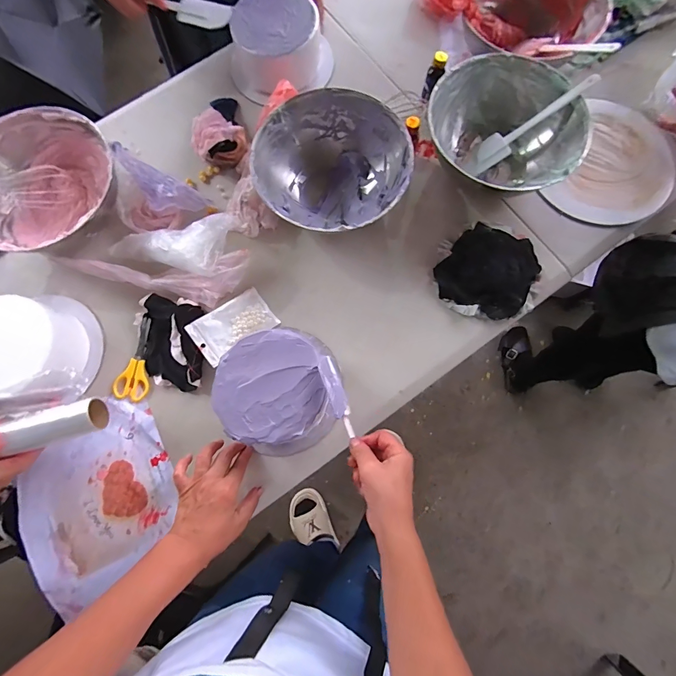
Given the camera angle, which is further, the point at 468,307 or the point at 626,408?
the point at 626,408

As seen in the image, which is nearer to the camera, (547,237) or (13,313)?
(13,313)

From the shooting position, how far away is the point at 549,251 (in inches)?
24.18

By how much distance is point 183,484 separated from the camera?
0.49 meters

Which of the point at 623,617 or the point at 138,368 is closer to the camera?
the point at 138,368

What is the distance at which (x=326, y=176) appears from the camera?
655 mm

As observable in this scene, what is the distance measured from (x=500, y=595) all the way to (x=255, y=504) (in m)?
1.14

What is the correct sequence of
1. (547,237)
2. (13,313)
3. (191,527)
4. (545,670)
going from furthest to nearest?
(545,670)
(547,237)
(13,313)
(191,527)

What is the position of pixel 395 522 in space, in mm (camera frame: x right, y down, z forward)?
(61, 196, 384)

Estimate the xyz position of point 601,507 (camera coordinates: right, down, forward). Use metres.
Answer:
(0.899, 0.576, 1.235)

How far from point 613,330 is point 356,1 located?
93.3cm

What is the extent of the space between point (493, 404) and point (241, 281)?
106.1 cm

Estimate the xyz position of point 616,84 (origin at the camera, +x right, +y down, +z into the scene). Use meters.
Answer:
(0.550, -0.501, 0.715)

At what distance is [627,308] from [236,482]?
868 millimetres

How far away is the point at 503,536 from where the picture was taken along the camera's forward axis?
1265mm

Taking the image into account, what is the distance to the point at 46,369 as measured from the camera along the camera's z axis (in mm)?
516

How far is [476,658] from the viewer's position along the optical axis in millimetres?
1164

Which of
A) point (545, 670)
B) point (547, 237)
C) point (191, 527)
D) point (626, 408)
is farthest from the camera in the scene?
point (626, 408)

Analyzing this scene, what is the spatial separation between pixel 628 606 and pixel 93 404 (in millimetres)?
1666

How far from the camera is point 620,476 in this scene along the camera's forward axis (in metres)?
1.24

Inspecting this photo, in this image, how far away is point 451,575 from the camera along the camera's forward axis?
1.27 metres

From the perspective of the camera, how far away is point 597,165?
2.128ft

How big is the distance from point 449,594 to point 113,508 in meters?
1.19
